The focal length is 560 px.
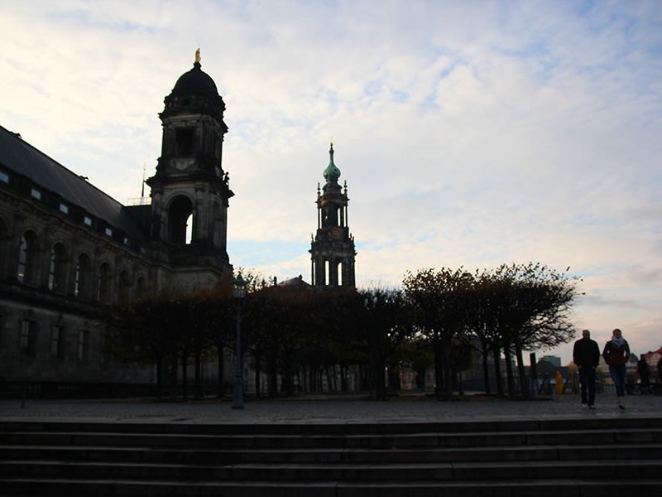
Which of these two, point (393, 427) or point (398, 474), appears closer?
point (398, 474)

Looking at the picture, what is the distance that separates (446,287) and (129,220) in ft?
137

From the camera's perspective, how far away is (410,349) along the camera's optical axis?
1893 inches

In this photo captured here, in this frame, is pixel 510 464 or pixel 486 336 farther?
pixel 486 336

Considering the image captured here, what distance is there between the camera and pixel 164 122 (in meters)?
62.6

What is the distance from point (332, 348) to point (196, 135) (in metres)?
31.5

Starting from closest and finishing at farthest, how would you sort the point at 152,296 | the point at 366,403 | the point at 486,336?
the point at 366,403, the point at 486,336, the point at 152,296

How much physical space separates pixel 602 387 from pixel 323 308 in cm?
2267

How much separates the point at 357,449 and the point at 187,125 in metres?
56.5

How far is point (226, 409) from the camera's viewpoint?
71.3 ft

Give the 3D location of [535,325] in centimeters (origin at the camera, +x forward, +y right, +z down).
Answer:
(3080, 1120, 419)

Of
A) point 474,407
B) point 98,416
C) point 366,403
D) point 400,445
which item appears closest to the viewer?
point 400,445

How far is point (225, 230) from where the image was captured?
64072 millimetres

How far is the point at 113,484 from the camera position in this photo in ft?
31.3

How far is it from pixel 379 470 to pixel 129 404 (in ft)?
67.9

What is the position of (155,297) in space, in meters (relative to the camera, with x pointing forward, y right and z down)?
(35.70, -11.18, 3.13)

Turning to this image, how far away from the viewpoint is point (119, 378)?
4683 centimetres

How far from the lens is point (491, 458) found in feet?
33.0

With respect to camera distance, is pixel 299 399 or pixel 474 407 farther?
pixel 299 399

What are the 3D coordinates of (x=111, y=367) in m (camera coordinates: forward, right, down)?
(45.80, -17.92, 9.69)

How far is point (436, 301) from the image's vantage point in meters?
30.8

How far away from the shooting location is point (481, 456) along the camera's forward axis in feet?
33.0

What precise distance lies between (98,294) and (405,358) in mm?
27625
